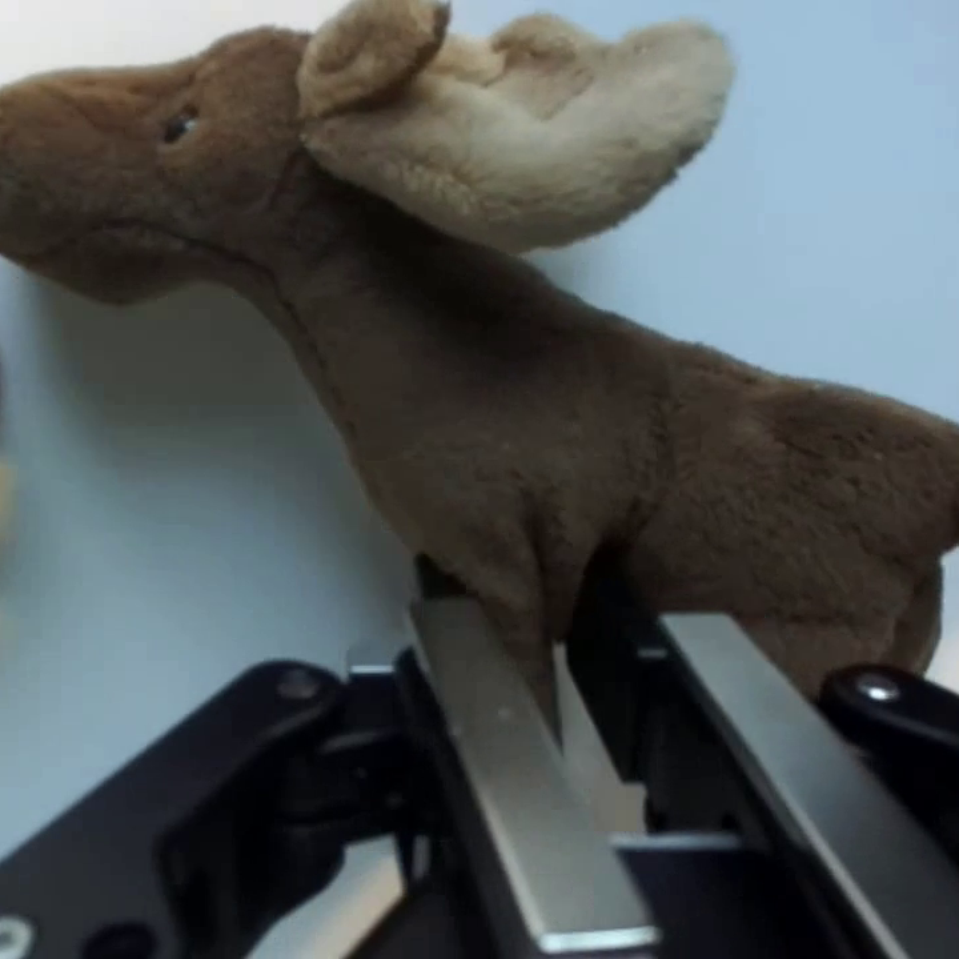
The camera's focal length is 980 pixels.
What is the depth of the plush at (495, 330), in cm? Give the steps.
True span ~ 8.1 cm
Edges: (365, 486), (729, 54)
Apparent span = sqrt((729 - 365)**2 + (486 - 54)**2) = 565 px
Distance = focal length * true span / apparent span = 980 * 8.1 / 565 = 14.0 cm
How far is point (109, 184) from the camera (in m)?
0.15
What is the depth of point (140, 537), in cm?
21.0
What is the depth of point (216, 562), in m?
0.21
